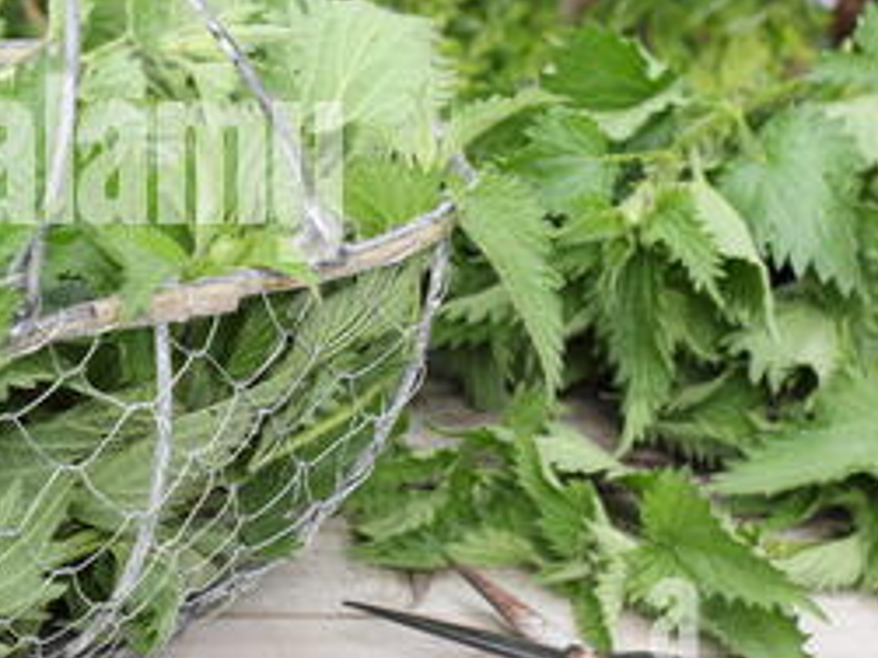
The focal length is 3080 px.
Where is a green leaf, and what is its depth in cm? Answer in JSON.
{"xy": [519, 260], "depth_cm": 84.6}
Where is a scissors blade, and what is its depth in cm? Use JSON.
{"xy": [491, 642], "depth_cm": 86.7}
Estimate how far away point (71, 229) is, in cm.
77.8
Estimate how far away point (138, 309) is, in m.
0.75
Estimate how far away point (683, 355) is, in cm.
99.9
